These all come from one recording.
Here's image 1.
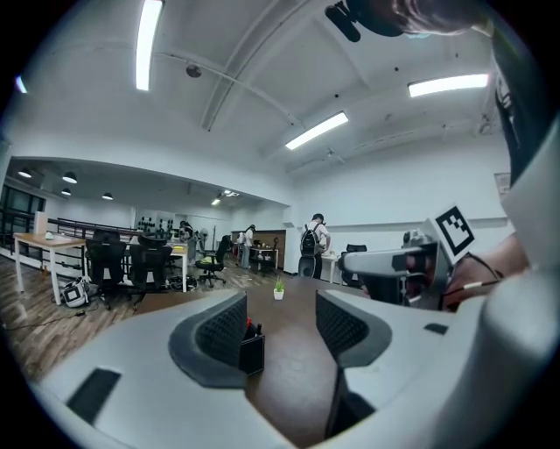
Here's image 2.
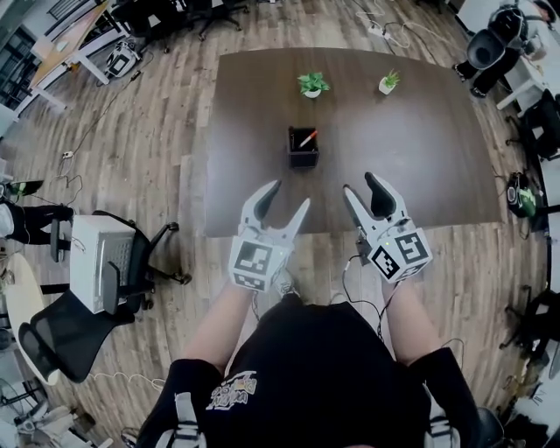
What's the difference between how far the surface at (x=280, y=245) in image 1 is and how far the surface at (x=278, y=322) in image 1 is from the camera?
Roughly 4.12 metres farther from the camera.
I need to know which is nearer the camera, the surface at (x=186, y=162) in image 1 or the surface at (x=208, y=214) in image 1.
The surface at (x=186, y=162) in image 1, I think.
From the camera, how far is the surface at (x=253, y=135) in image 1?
Roughly 2.76 metres.
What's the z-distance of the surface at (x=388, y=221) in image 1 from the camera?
Approximately 2.17 metres.
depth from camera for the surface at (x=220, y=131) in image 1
Maybe 2.57 metres.
